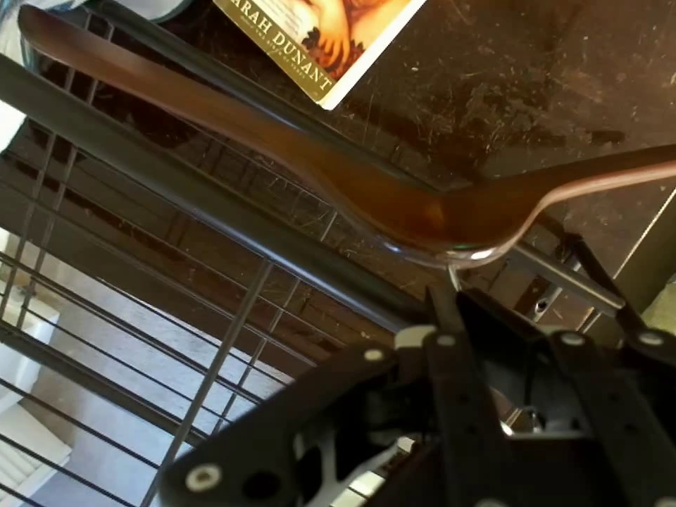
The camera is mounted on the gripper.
1. Which one is more distant from the lens: the spot at column 543, row 303 or the spot at column 253, row 460?
The spot at column 543, row 303.
2. How far is the spot at column 543, row 303 away from the spot at column 1, row 220? [meters] Roughly is fine.
Approximately 0.58 meters.
3. Which is the closer of the two, the spot at column 193, row 138 or the spot at column 271, row 51?
The spot at column 271, row 51.
4. Which has the larger depth value, the spot at column 559, row 347 or the spot at column 1, row 220?
The spot at column 1, row 220.
